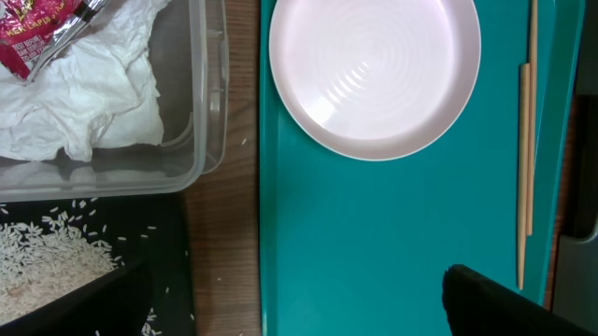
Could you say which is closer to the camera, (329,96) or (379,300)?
(329,96)

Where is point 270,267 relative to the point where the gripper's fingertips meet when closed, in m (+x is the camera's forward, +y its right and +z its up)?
(0.193, -0.027, -0.060)

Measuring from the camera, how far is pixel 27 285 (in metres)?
0.256

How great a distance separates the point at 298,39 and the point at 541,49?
24.4 centimetres

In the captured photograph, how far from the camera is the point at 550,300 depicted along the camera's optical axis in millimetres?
348

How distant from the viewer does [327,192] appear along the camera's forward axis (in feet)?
0.942

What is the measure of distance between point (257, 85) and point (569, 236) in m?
0.370

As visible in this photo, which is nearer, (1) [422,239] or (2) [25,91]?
(2) [25,91]

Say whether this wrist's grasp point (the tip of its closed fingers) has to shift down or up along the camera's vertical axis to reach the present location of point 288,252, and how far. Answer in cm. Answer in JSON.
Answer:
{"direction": "down", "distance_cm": 4.6}

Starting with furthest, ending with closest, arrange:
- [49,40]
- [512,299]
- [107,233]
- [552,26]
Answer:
[552,26] > [107,233] > [49,40] > [512,299]

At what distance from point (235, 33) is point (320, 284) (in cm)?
24.6

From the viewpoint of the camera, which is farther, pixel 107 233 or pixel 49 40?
pixel 107 233

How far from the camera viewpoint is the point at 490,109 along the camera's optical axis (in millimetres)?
299

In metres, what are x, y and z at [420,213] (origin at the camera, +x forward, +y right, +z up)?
(0.305, 0.121, -0.044)

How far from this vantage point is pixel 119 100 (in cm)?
22.9

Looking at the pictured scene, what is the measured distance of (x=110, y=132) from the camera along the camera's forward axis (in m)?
0.238

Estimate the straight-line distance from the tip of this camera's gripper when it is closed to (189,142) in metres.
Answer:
0.194

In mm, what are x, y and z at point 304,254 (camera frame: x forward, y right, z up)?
(293, 4, -82)

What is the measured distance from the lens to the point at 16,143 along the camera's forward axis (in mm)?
214

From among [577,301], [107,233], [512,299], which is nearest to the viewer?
[512,299]

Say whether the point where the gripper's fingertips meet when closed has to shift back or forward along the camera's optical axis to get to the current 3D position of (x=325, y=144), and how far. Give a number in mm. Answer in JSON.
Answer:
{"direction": "forward", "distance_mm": 170}

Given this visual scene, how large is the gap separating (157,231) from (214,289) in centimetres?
7.8

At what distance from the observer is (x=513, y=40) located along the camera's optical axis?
0.292 m

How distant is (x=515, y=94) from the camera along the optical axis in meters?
0.301

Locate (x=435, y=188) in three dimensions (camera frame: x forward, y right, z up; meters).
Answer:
(0.303, 0.137, -0.019)

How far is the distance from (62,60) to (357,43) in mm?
229

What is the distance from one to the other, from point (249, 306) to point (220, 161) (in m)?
0.145
